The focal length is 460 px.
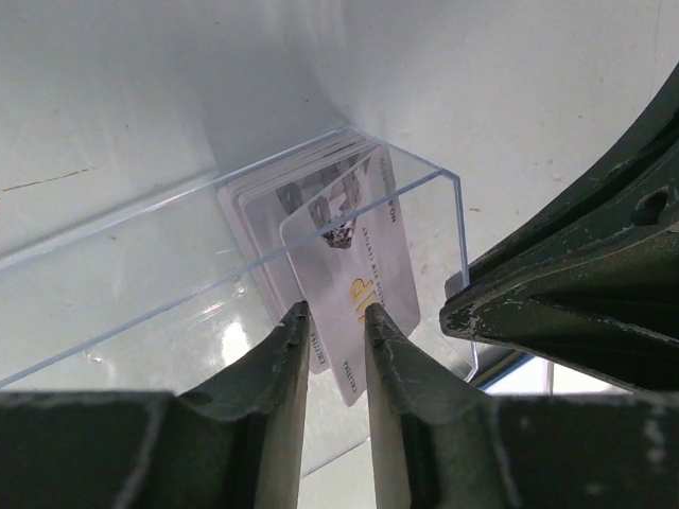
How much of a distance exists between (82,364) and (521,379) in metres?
0.274

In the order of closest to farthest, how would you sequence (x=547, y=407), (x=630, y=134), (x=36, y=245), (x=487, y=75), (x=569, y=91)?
(x=547, y=407)
(x=630, y=134)
(x=36, y=245)
(x=487, y=75)
(x=569, y=91)

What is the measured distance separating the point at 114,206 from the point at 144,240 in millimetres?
16

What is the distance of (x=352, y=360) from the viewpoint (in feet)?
0.556

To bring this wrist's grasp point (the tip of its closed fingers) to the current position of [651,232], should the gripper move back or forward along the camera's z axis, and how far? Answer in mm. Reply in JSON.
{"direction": "back", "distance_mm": 50}

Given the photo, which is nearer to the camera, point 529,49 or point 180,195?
point 180,195

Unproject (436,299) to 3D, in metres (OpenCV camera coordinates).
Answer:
(0.052, 0.024, 0.245)

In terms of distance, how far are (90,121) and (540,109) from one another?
7.44 inches

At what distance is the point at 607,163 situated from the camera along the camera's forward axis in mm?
124

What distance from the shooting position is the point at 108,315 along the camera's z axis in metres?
0.170

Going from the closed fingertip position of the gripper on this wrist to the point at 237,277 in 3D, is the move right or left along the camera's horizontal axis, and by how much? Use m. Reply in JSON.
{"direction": "left", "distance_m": 0.041}

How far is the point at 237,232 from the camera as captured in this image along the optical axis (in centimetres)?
16.8

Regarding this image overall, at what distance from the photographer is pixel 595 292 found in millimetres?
128

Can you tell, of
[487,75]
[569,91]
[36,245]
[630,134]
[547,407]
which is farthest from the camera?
[569,91]

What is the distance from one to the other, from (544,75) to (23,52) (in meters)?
0.199

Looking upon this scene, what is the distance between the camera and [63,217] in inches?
5.84

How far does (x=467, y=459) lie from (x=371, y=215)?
0.116m

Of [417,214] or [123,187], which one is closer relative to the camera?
[123,187]

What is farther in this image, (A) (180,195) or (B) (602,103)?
(B) (602,103)

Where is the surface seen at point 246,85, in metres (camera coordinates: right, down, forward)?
(-0.031, -0.057, 0.154)

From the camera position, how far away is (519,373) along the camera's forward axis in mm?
314

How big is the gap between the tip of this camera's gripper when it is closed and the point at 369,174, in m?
0.048

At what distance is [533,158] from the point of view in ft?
0.744

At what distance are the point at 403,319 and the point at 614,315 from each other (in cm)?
8.2

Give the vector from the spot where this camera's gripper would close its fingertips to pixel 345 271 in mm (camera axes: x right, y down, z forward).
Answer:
(2, -13, 3)

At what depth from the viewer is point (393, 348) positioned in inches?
4.02

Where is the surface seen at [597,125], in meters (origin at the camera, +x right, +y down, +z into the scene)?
(0.135, -0.067, 0.235)
